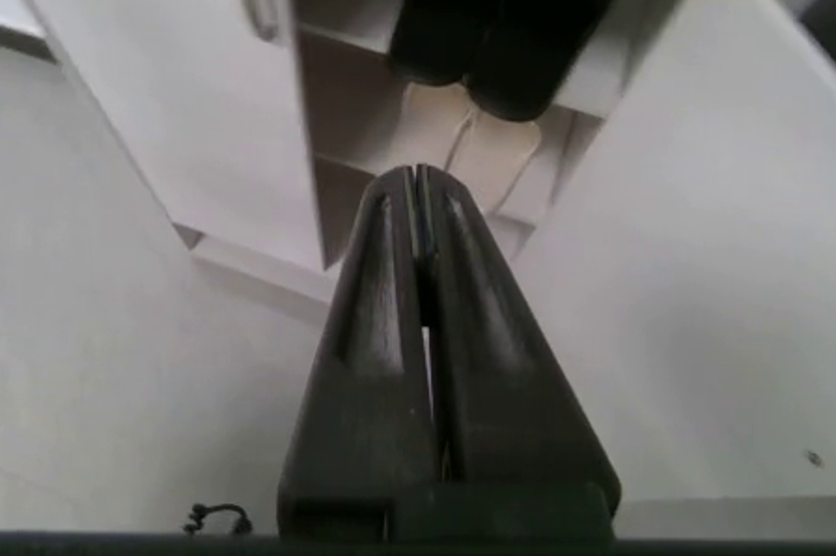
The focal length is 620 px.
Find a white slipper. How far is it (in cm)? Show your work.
Location: (497, 146)
Edges: (461, 137), (519, 174)
Apparent size = sqrt((519 - 461)**2 + (174 - 137)**2) = 69 px
Actual size ~ 8.9 cm
Depth = focal length * actual size / apparent size = 620 * 8.9 / 69 = 80.0 cm
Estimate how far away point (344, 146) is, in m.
0.817
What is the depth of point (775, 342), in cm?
37.9
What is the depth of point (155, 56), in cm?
59.7
